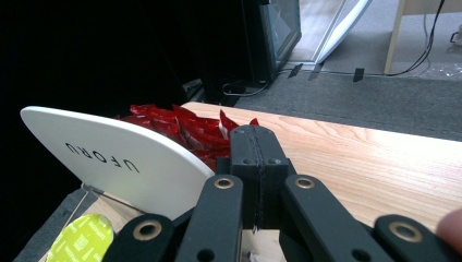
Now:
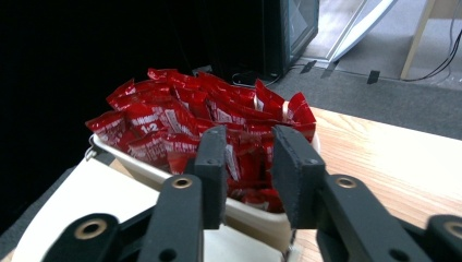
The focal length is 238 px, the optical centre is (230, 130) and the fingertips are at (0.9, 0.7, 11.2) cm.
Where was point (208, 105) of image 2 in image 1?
[183, 133]
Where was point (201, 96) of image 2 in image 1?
[175, 128]
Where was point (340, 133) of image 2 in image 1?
[316, 139]
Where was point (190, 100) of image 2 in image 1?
[167, 131]
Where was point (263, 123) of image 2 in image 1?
[224, 149]
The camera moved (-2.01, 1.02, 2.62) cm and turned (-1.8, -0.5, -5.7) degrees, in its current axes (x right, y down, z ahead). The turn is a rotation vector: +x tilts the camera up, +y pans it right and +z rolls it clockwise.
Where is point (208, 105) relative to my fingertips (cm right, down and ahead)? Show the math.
In image 1: (183, 133)
Lens distortion: small
With the camera's turn undone = (183, 133) rotated by (1.8, 0.5, 5.7) degrees = (185, 121)
Parallax in x = 185 - 208 = -23 px
Pixels from centre = 185 - 230 = -45 px
Depth = (focal length × move right - pixels from centre × move ahead) / parallax = (238 × (-2.01) - (-45) × 2.62) / (-23) = (-478.38 - (-117.9)) / (-23) = -360.48 / (-23) = 15.7 cm
Right of the camera = (x - centre x) × depth / focal length = (208 - 230) × 15.7 / 238 = -1.5 cm
Down from the camera = (y - centre y) × depth / focal length = (105 - 130) × 15.7 / 238 = -1.6 cm
Offset = (right, down, depth) - fingertips = (-1.5, -1.6, 15.7) - (0.9, 0.7, 11.2) = (-2.4, -2.3, 4.5) cm
Between the fingers? no
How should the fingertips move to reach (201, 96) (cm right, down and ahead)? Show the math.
In image 1: (175, 128)
Lens distortion: small
With the camera's turn undone = (175, 128) rotated by (1.8, 0.5, 5.7) degrees = (178, 115)
Parallax in x = 178 - 201 = -23 px
Pixels from centre = 178 - 230 = -52 px
Depth = (focal length × move right - pixels from centre × move ahead) / parallax = (238 × (-2.01) - (-52) × 2.62) / (-23) = (-478.38 - (-136.24)) / (-23) = -342.14 / (-23) = 14.9 cm
Right of the camera = (x - centre x) × depth / focal length = (201 - 230) × 14.9 / 238 = -1.8 cm
Down from the camera = (y - centre y) × depth / focal length = (96 - 130) × 14.9 / 238 = -2.1 cm
Offset = (right, down, depth) - fingertips = (-1.8, -2.1, 14.9) - (0.9, 0.7, 11.2) = (-2.7, -2.8, 3.7) cm
Between the fingers? no
